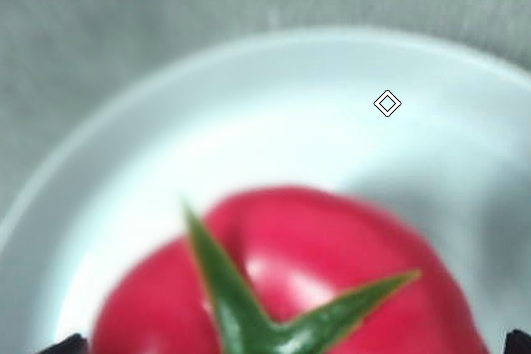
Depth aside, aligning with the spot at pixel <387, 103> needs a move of 2.3 centimeters right and 4.5 centimeters up.
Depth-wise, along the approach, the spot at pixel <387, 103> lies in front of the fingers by 4.6 centimeters.
